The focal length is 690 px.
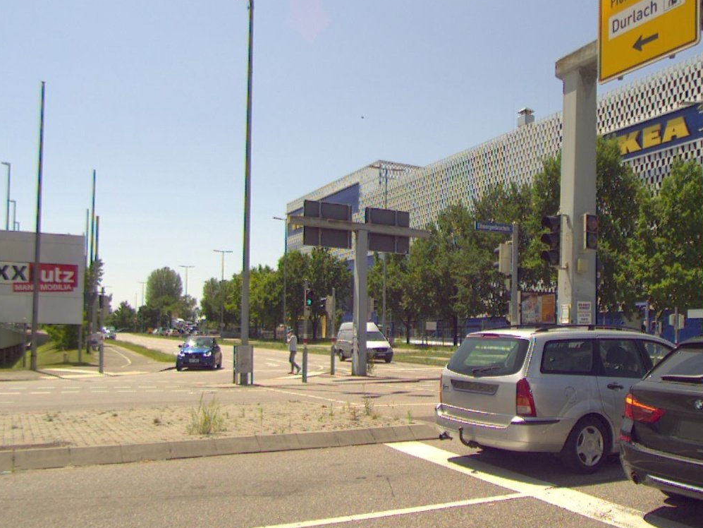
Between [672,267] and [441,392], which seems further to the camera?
[672,267]

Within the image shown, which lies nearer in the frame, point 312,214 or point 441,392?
point 441,392

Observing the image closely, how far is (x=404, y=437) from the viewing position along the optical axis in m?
8.58

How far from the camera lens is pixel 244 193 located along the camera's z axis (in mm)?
23892

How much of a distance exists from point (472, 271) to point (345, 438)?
63.7 meters

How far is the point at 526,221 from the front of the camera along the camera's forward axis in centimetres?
6661

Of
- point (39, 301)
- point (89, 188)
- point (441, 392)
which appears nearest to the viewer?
point (441, 392)

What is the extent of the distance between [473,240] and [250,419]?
7037 centimetres

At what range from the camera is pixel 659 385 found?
15.3ft

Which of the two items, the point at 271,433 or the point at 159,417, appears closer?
the point at 271,433

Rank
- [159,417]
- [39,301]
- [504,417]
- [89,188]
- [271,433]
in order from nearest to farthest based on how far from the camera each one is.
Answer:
1. [504,417]
2. [271,433]
3. [159,417]
4. [39,301]
5. [89,188]

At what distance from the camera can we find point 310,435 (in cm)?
840

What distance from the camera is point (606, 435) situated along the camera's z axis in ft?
16.4

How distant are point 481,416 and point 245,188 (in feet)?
60.2

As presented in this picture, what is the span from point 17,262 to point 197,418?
29.7m

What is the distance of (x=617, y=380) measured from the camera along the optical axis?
16.2 ft

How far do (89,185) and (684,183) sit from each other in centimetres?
4148

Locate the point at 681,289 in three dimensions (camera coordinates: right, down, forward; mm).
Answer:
(26342, 1866, 53480)

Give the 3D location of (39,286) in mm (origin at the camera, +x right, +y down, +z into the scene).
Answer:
(-14894, 1122, 34754)

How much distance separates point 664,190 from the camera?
5079 centimetres

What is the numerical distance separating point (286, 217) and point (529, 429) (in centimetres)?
2157

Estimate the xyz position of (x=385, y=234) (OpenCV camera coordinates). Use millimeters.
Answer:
(1485, -1204, 29549)

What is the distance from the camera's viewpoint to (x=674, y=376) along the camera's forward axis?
4624 millimetres
